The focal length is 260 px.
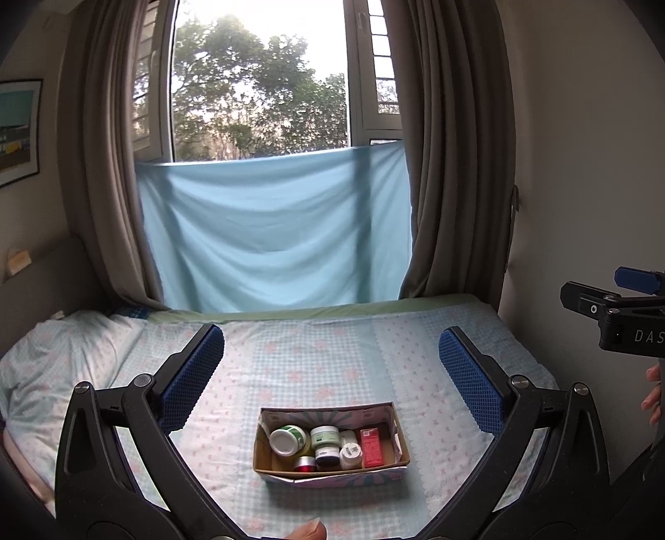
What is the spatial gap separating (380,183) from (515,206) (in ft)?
1.935

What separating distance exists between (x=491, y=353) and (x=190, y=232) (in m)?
1.320

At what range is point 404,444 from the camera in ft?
1.298

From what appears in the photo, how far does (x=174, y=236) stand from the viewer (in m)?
1.075

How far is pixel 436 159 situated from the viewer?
0.824 meters

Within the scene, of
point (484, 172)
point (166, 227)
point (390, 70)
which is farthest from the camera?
point (166, 227)

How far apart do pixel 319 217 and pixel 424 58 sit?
80.1 centimetres

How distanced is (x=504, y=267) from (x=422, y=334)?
1.628 ft

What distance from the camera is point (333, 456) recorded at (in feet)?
1.368

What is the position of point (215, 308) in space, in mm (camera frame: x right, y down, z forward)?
(-581, 257, 1161)

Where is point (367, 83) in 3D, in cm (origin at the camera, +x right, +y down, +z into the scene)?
(16.5, -80.7, 97.8)

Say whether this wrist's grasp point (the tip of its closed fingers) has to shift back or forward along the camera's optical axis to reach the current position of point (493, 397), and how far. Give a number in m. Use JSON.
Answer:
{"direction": "back", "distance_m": 0.066}

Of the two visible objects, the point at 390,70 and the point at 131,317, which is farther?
the point at 390,70

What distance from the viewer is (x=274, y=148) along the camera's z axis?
1094mm

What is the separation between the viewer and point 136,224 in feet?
3.105

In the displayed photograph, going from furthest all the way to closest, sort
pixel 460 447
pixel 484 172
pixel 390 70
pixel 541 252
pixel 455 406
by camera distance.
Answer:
pixel 390 70 → pixel 484 172 → pixel 541 252 → pixel 455 406 → pixel 460 447

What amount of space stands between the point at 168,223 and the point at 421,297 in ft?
4.012

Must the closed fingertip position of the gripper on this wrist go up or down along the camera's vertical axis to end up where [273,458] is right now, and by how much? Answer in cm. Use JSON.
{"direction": "down", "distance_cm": 42.7}

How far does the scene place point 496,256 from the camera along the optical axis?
923mm

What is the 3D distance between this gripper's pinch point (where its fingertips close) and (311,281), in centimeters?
103.0

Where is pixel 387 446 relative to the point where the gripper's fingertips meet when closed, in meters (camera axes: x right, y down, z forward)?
(0.130, 0.407, 0.334)

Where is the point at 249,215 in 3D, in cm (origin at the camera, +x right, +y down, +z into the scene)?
(-35.0, -17.7, 104.0)

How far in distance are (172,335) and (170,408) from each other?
38.66 inches

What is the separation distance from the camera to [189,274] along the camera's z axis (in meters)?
1.124

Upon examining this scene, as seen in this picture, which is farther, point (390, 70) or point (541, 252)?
point (390, 70)

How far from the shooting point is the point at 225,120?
1.040 meters

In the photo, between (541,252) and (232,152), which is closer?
(541,252)
